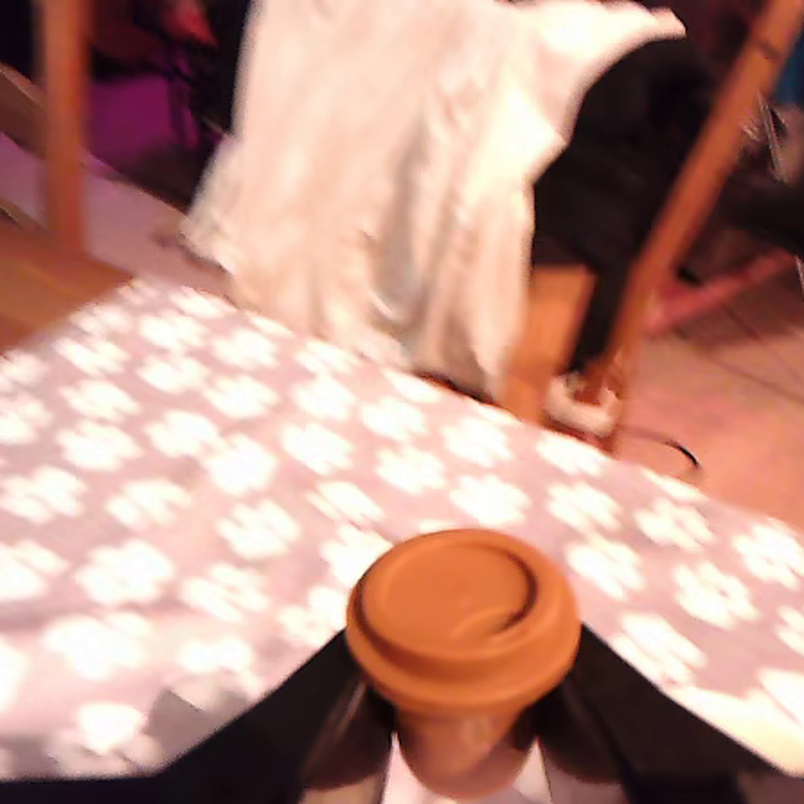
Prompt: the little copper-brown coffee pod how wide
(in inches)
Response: 1.1

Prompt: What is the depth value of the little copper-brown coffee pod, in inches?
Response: 4.0

